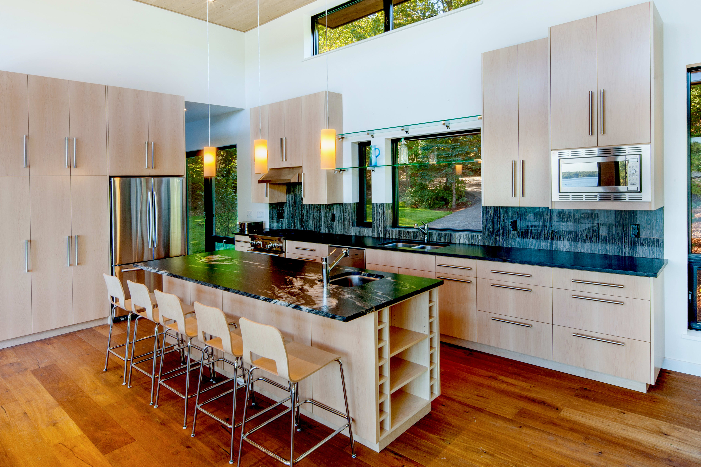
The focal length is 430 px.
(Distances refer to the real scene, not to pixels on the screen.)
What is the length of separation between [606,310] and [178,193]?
4601 mm

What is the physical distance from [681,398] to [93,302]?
5.32m

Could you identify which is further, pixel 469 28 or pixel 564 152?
pixel 469 28

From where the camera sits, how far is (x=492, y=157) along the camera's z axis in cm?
373

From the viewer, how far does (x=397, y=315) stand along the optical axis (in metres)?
2.88

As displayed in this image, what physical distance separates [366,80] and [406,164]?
134 centimetres

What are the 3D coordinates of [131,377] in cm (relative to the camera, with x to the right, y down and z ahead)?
(-171, 111, 343)

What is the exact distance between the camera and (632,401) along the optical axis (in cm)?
288

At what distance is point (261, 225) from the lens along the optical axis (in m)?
6.26

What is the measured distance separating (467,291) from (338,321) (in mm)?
1680

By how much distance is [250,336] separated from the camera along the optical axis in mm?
2270

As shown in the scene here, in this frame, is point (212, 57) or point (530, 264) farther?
point (212, 57)

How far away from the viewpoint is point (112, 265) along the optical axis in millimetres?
4847

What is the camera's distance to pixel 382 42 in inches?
192

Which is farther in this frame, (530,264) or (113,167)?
(113,167)

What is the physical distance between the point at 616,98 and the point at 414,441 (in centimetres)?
268

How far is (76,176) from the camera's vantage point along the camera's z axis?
179 inches

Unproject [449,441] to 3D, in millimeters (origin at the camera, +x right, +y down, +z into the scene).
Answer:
(569, 1187, 2514)

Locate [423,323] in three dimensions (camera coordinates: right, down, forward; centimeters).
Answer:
(46, 57, 276)

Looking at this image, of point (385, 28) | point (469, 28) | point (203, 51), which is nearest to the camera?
point (469, 28)

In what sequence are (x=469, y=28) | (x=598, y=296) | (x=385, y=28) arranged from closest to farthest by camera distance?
(x=598, y=296), (x=469, y=28), (x=385, y=28)

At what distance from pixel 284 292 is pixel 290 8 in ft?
15.2

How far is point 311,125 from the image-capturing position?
5.24 m
